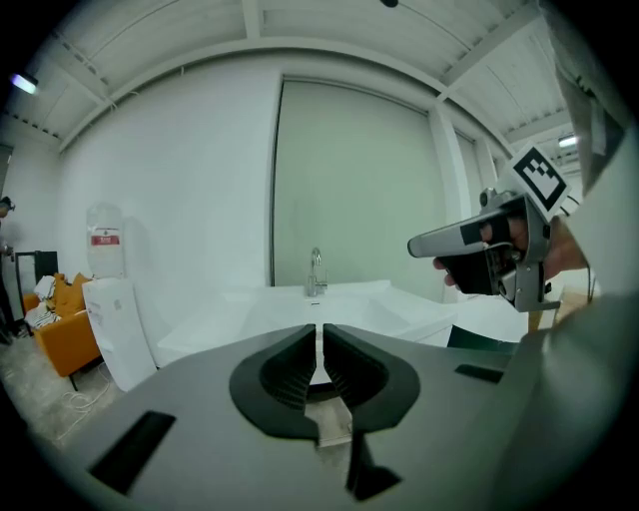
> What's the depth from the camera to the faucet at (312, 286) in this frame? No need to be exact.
I'd say 30 inches.
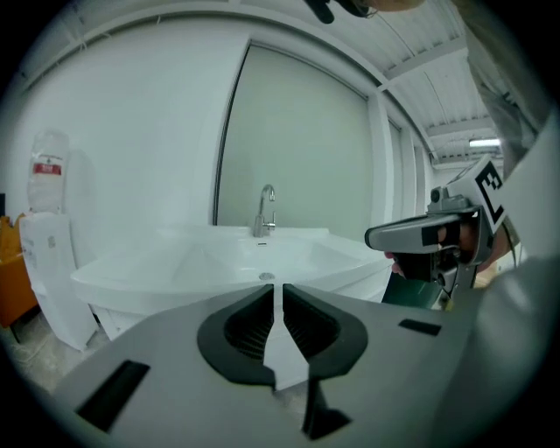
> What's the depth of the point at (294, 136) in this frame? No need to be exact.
I'd say 35 inches.
